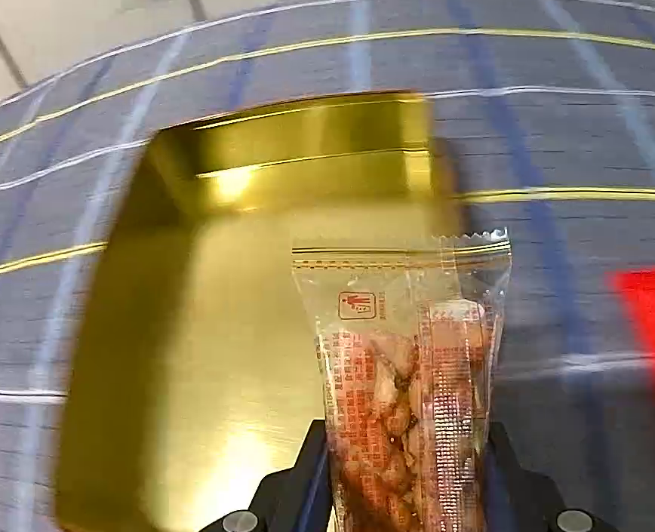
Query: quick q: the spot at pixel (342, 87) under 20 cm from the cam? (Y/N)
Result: N
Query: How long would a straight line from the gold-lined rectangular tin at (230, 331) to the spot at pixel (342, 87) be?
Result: distance from the gold-lined rectangular tin at (230, 331) to the spot at pixel (342, 87) is roughly 21.3 cm
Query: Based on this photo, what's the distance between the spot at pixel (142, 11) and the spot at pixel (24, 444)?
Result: In the real scene, the spot at pixel (142, 11) and the spot at pixel (24, 444) are separated by 98.7 cm, point to point.
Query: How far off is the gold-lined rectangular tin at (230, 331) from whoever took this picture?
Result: The gold-lined rectangular tin at (230, 331) is at a depth of 23.9 cm.
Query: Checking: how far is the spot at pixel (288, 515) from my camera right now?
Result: The spot at pixel (288, 515) is at a depth of 7.6 cm.
